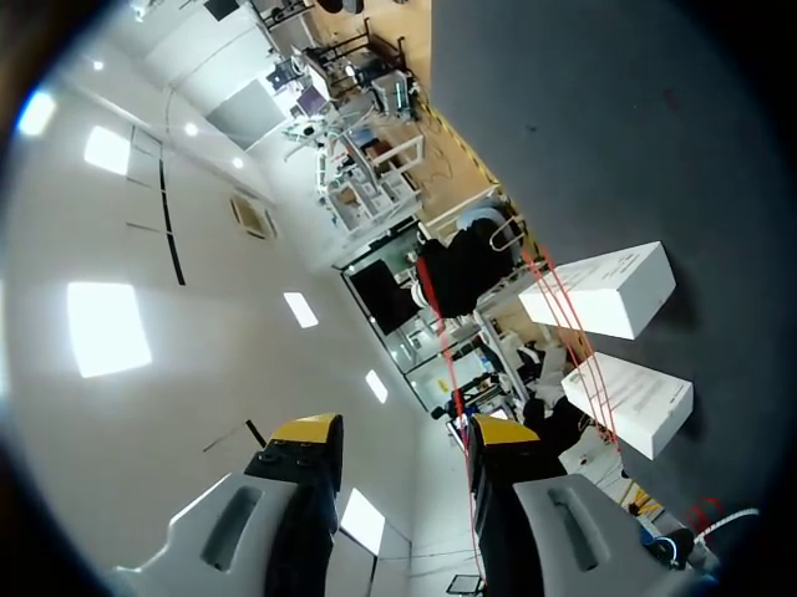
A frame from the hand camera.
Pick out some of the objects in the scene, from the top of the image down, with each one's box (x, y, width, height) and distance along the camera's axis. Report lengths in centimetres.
computer monitor: [296, 86, 32, 31]; 161.9 cm
white metal frame: [370, 134, 55, 40]; 257.8 cm
white cardboard box: [519, 241, 156, 99]; 19.4 cm
red string: [417, 257, 70, 328]; 146.8 cm
white metal frame: [473, 307, 56, 96]; 188.5 cm

